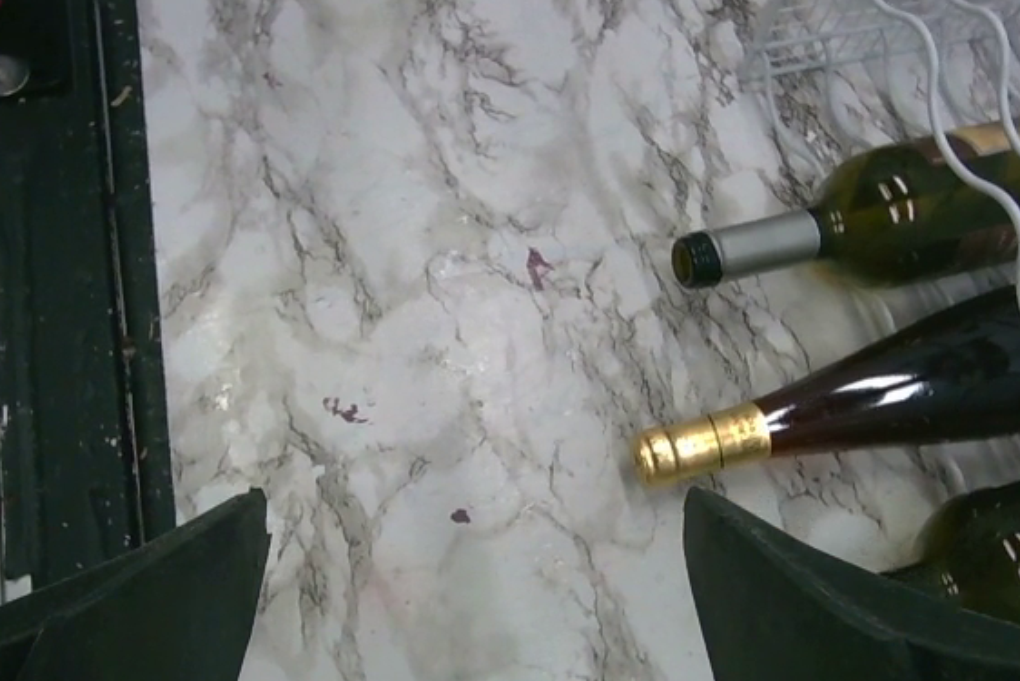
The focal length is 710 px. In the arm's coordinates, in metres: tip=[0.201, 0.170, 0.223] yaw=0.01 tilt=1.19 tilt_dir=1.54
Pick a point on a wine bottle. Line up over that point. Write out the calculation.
Wine bottle: at (997, 547)
Spot straight below the gripper: (461, 591)
Offset right in the picture ~ 0.231 m
Offset up in the picture ~ 0.010 m
Picture right, in the arm's axes = (cos(yaw), sin(yaw)) = (cos(0.01), sin(0.01)) = (1.000, 0.010)
Picture up, in the arm's axes = (-sin(yaw), cos(yaw)) = (-0.010, 1.000)
Move = offset right * picture right + offset up * picture up = 0.231 * (1.000, 0.010) + 0.010 * (-0.010, 1.000) = (0.231, 0.012) m
Target = tip + move = (0.201, 0.170) + (0.231, 0.012) = (0.432, 0.182) m
Length of the move = sqrt(0.231**2 + 0.012**2) = 0.231 m
Lined up before the move (within 0.02 m)? 0.231 >= 0.02, so no
